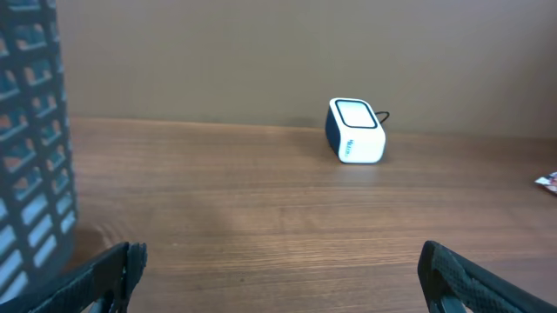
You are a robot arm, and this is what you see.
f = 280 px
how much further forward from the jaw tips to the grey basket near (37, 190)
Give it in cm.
10.6 cm
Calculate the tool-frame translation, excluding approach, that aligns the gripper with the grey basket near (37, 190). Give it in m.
left 0.180 m / down 0.043 m
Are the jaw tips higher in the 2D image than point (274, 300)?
yes
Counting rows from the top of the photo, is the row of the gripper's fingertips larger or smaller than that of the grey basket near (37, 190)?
larger
